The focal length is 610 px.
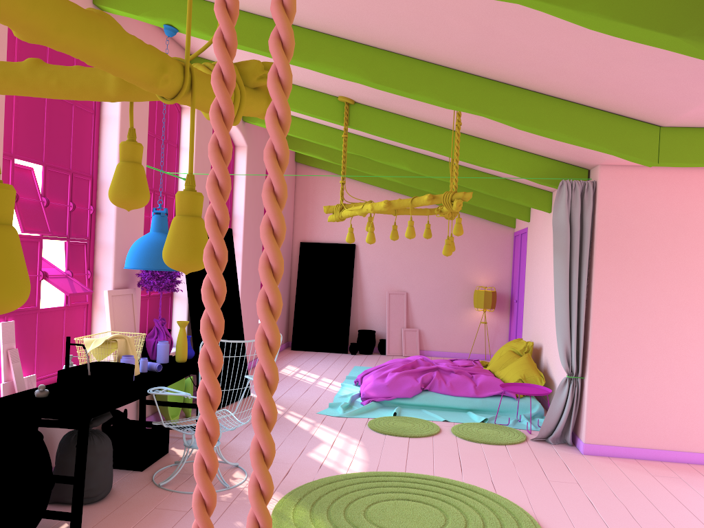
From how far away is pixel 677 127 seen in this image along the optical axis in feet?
14.6

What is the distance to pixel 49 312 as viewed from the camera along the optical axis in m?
4.99

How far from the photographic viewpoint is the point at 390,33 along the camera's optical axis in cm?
432

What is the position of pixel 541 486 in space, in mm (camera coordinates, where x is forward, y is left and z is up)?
(5199, -1615, -1837)

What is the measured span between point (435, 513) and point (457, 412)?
3.35 meters

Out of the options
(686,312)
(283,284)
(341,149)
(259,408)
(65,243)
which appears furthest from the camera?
(283,284)

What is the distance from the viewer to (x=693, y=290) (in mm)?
6031

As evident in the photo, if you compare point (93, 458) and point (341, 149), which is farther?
point (341, 149)

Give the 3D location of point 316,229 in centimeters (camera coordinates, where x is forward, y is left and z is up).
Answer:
(1261, 73, 85)

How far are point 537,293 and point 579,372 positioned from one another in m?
3.06

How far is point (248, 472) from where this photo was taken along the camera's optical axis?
519 cm

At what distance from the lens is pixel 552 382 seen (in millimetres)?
7839

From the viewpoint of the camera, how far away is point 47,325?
16.3ft

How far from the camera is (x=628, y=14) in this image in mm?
2550

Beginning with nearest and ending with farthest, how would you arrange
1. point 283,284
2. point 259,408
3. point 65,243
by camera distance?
point 259,408 → point 65,243 → point 283,284

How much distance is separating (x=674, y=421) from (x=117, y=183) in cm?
615

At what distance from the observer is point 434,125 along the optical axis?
6660 millimetres

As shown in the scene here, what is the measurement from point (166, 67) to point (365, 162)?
954cm

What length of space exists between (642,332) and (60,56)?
19.3 feet

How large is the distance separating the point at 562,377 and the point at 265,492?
7.53 meters

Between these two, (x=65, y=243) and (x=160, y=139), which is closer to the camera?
(x=65, y=243)

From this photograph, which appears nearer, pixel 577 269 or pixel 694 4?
pixel 694 4

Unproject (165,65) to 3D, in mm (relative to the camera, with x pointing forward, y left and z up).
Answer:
(1197, 366, 403)
